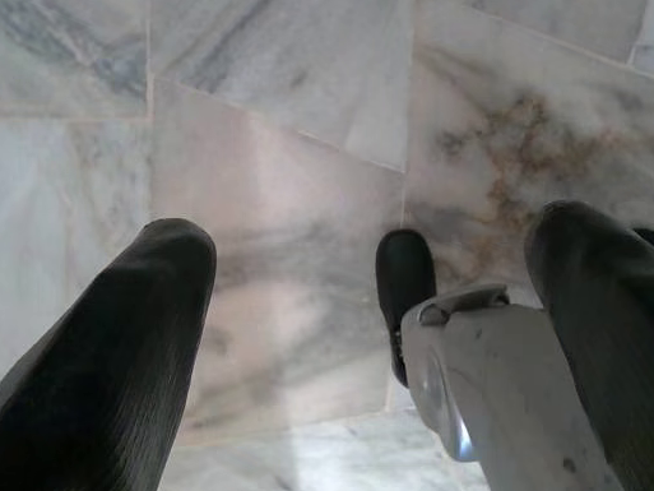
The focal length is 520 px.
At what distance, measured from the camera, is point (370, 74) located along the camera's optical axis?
607 mm

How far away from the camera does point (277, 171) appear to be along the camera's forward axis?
62.9 cm

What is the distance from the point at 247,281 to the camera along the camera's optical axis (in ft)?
2.137

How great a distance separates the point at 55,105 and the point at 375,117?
0.390 meters

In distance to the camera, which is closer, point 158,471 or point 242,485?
point 158,471

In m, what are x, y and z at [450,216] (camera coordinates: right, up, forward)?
(0.150, 0.035, 0.625)

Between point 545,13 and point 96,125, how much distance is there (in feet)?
1.813

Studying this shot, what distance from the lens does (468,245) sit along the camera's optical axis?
629mm

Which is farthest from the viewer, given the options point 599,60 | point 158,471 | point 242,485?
point 242,485

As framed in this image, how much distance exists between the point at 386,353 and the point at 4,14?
621 mm

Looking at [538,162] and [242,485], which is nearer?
[538,162]

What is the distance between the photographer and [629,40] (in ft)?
1.924

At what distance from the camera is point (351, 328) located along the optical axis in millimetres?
650

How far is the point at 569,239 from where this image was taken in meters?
0.089

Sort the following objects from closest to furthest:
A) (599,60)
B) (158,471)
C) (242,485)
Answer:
(158,471), (599,60), (242,485)

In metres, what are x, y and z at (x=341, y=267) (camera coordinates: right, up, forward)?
(0.018, -0.026, 0.640)

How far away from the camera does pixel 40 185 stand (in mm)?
655

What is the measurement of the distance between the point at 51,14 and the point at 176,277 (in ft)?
2.236

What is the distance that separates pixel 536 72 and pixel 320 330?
0.405 metres

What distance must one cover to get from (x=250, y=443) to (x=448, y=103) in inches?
19.40

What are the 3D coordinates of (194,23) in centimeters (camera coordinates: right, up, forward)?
(-15.7, 26.3, 61.0)

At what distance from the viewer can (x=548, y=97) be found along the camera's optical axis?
23.63 inches

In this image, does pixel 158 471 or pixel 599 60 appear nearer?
pixel 158 471
